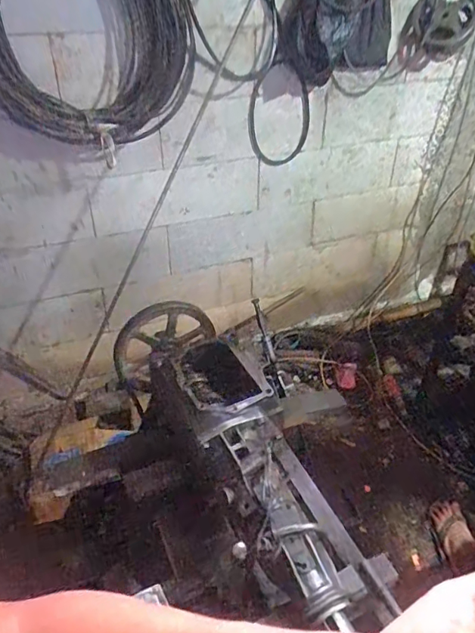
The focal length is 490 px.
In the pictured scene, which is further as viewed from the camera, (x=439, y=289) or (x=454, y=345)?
(x=439, y=289)

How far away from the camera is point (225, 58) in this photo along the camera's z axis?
1.235m

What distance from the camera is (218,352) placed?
937 mm

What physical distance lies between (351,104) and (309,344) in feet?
3.044

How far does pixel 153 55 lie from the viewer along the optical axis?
1180 millimetres

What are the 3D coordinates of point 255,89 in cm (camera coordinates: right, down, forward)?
(5.1, -65.1, 139.0)

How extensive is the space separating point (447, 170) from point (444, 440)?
3.413 ft

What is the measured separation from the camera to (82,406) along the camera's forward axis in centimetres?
192.3

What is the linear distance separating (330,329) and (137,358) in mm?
1206

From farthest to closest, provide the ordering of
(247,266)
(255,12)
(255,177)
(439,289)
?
1. (439,289)
2. (247,266)
3. (255,177)
4. (255,12)

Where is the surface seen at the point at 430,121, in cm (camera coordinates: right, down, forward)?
(71.3, -71.8, 179.0)

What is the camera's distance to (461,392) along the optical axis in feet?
5.649

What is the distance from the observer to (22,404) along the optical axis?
1.930 metres

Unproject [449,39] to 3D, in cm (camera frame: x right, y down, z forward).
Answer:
(70.4, -92.0, 161.1)

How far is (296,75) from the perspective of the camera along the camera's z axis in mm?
1433

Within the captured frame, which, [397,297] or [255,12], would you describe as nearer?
[255,12]

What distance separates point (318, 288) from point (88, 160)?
40.21 inches

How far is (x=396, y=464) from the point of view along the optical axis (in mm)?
1662

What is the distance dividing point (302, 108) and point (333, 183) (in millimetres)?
321

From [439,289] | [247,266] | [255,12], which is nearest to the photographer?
[255,12]

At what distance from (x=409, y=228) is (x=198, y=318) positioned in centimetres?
131.4

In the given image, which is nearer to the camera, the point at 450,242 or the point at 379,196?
the point at 379,196

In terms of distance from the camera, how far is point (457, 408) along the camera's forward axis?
1.686m
